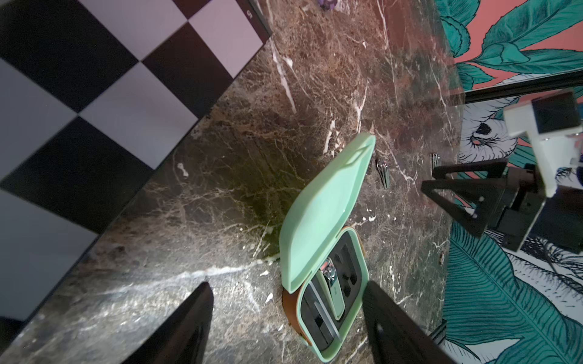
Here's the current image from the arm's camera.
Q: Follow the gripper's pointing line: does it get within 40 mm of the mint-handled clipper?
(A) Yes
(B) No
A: (B)
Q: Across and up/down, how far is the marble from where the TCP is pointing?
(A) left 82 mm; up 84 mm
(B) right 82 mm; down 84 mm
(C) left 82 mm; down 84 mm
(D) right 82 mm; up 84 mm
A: (D)
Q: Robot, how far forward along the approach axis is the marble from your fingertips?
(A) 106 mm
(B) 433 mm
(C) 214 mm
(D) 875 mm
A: (C)
